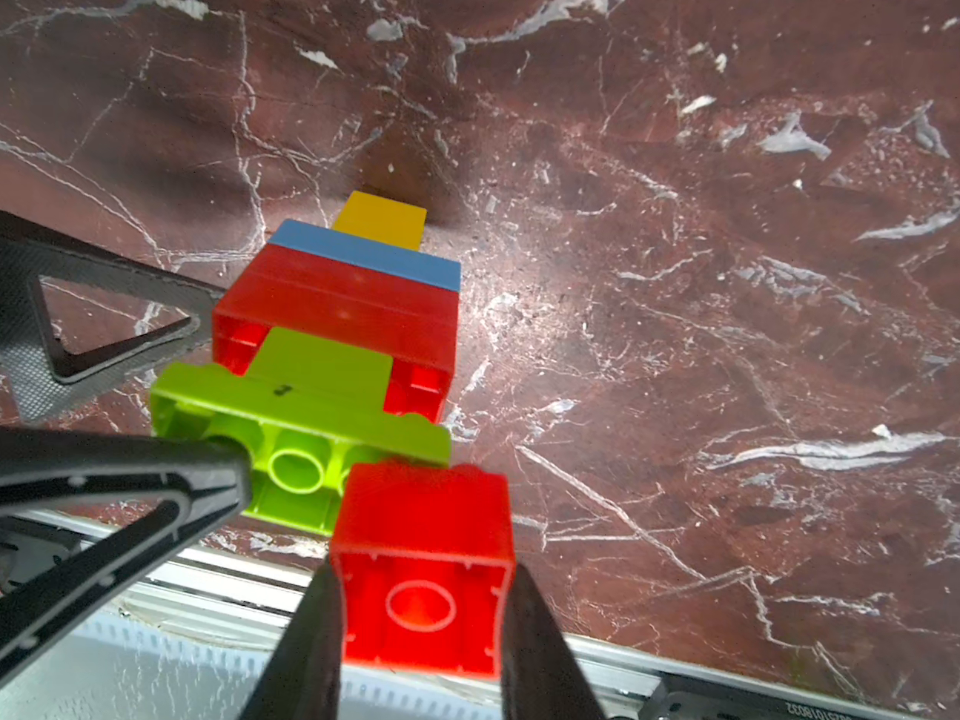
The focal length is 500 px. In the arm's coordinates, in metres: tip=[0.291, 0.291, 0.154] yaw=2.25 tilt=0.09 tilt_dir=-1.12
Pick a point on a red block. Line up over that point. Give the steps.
Red block: at (422, 540)
Going straight down, the gripper lands at: (422, 586)
Offset right in the picture ~ 0.000 m
Offset up in the picture ~ 0.014 m
Picture right, in the arm's axes = (cos(yaw), sin(yaw)) = (cos(2.25), sin(2.25)) = (-0.628, 0.778)
Picture up, in the arm's axes = (-sin(yaw), cos(yaw)) = (-0.778, -0.628)
Move = offset right * picture right + offset up * picture up = 0.000 * (-0.628, 0.778) + 0.014 * (-0.778, -0.628) = (-0.011, -0.009) m
Goal = tip + move = (0.291, 0.291) + (-0.011, -0.009) = (0.280, 0.282) m
Length of the move = sqrt((-0.011)**2 + (-0.009)**2) = 0.014 m
Lined up before the move (within 0.02 m)? 0.014 < 0.02, so yes
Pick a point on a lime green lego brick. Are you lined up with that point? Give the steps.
Lime green lego brick: at (304, 434)
Going straight down, the gripper lands at: (422, 586)
Offset right in the picture ~ -0.027 m
Offset up in the picture ~ 0.017 m
Picture right, in the arm's axes = (cos(yaw), sin(yaw)) = (cos(2.25), sin(2.25)) = (-0.628, 0.778)
Picture up, in the arm's axes = (-sin(yaw), cos(yaw)) = (-0.778, -0.628)
Move = offset right * picture right + offset up * picture up = -0.027 * (-0.628, 0.778) + 0.017 * (-0.778, -0.628) = (0.004, -0.032) m
Goal = tip + move = (0.291, 0.291) + (0.004, -0.032) = (0.295, 0.259) m
Length of the move = sqrt(0.004**2 + (-0.032)**2) = 0.032 m
Lined up (within 0.02 m)? 0.032 >= 0.02, so no
